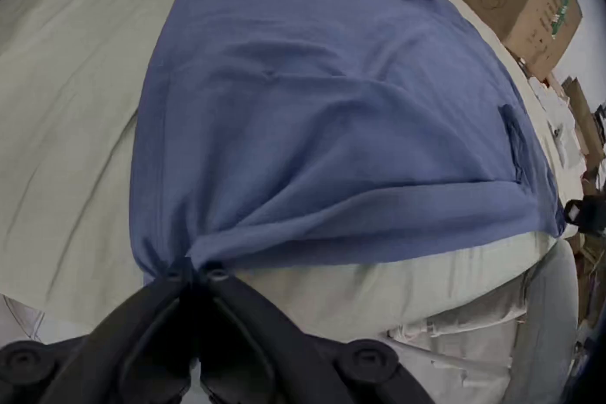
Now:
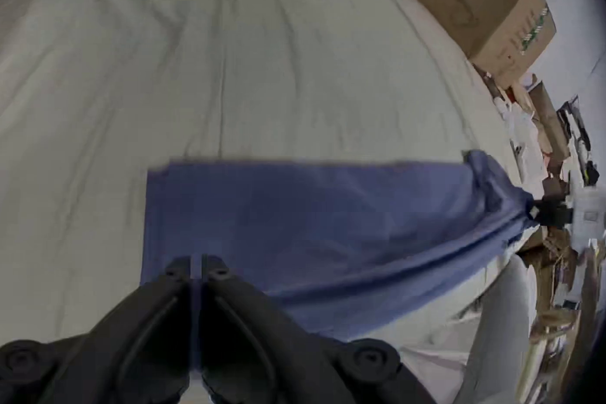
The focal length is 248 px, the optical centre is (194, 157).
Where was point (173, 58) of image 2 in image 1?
out of view
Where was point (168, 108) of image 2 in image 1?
[181, 18]
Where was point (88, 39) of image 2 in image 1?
out of view
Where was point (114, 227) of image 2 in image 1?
[109, 101]
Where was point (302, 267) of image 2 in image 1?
[321, 151]
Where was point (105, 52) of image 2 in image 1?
out of view
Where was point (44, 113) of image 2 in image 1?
[67, 30]
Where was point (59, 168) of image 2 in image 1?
[70, 63]
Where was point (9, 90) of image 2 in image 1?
[40, 22]
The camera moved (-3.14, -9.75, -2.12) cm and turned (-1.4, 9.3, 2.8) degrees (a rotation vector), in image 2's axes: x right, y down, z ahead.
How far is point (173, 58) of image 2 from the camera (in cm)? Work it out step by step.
Match in image 1: out of view, so can't triangulate
Depth ≈ 27.2 cm
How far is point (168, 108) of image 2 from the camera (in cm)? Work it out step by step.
Match in image 1: (181, 18)
Lens distortion: too large to triangulate
Depth ≈ 23.9 cm
